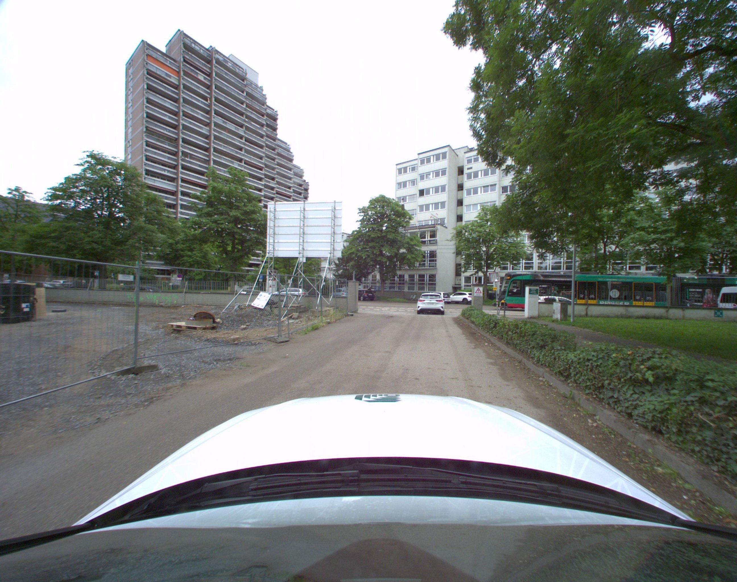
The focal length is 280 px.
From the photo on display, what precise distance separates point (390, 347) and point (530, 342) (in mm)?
3298

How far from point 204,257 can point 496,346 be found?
46.4 metres

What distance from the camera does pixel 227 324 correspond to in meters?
9.91

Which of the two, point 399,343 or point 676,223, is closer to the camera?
point 399,343

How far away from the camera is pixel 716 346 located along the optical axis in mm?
6677

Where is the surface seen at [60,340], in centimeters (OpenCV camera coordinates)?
(-857, 138, 754)

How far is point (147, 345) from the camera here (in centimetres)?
720

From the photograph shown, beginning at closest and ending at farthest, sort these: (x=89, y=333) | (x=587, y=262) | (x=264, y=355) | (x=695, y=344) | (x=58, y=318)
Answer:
1. (x=264, y=355)
2. (x=695, y=344)
3. (x=89, y=333)
4. (x=58, y=318)
5. (x=587, y=262)

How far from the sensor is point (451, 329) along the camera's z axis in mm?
10556

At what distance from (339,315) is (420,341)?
7015 millimetres

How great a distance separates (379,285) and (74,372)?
42.8 m

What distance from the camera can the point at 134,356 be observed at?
6.11 metres

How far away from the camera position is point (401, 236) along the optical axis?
41181 mm

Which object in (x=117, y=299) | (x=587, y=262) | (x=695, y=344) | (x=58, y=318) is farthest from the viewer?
(x=587, y=262)

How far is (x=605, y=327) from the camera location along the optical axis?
10558 mm

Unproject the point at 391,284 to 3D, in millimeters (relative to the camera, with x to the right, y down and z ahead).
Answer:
(3025, -761, 48013)

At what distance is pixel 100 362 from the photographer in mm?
5604

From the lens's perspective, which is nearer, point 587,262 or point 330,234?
point 330,234

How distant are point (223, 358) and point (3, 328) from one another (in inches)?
353

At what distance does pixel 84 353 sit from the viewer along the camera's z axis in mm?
6276

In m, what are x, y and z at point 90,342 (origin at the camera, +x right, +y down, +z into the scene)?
(-7.54, 1.41, 7.33)

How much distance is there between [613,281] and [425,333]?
73.8 ft

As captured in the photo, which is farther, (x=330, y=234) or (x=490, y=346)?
(x=330, y=234)
